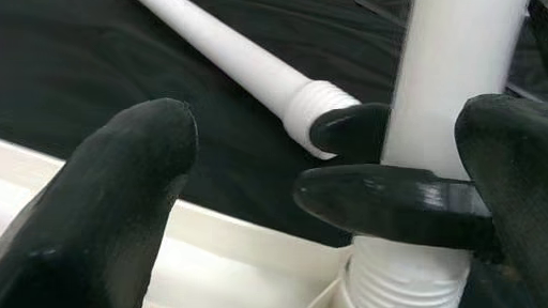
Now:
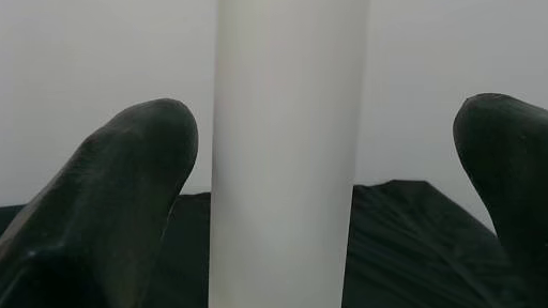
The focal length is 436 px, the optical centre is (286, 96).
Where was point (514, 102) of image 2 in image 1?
on the gripper
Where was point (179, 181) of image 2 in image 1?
on the gripper
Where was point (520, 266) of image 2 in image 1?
on the gripper
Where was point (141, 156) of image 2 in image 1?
on the gripper
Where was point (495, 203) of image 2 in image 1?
on the gripper
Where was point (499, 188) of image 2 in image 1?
on the gripper
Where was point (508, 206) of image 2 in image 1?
on the gripper
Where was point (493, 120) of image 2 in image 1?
on the gripper
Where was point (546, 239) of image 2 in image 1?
on the gripper
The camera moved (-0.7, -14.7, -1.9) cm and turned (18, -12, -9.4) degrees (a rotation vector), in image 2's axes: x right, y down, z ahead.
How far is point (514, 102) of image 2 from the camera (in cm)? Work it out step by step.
Match in image 1: it moves with the camera, so can't triangulate
Estimated depth ≈ 9.0 cm
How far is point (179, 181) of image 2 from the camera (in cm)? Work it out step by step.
Match in image 1: it moves with the camera, so can't triangulate
Estimated depth ≈ 8.5 cm
